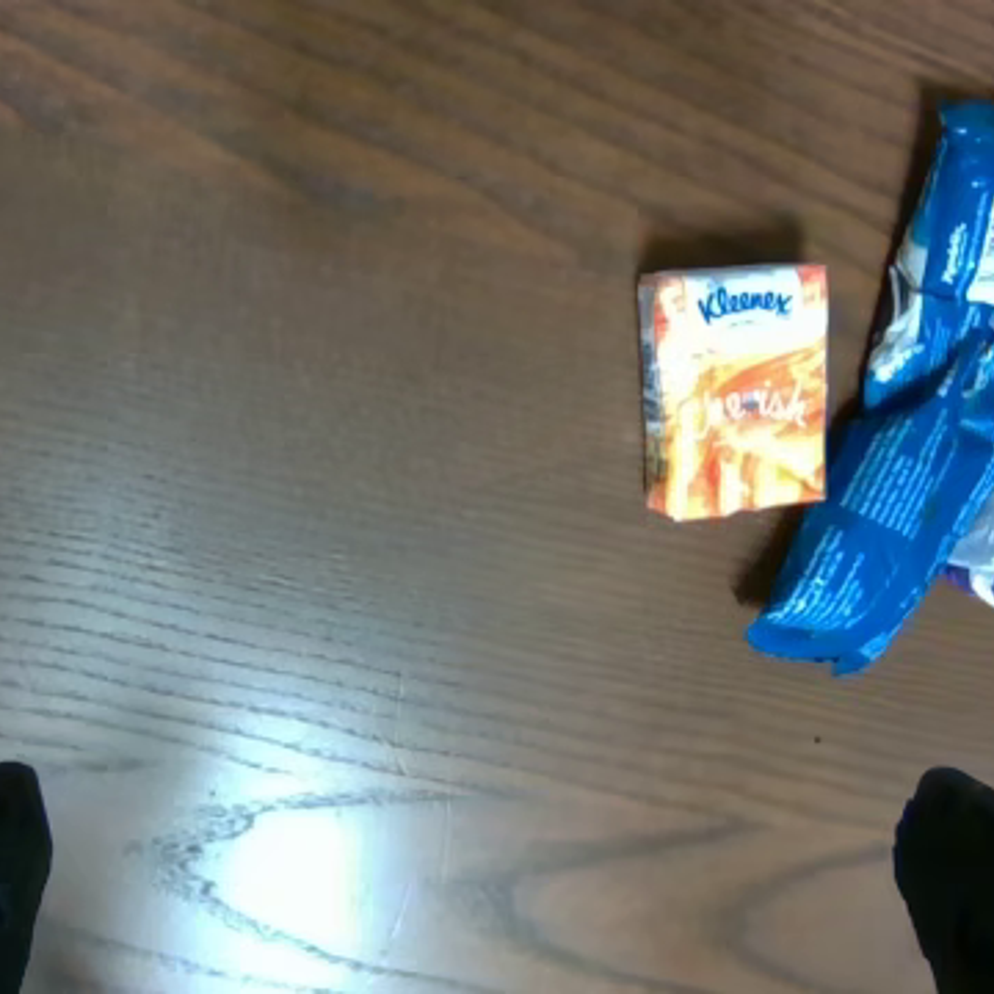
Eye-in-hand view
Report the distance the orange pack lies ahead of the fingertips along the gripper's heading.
18.5 cm

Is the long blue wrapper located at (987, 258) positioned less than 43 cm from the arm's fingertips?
yes

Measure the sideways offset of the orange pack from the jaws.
7.7 cm right

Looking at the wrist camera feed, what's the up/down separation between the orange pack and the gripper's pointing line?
0.4 cm up

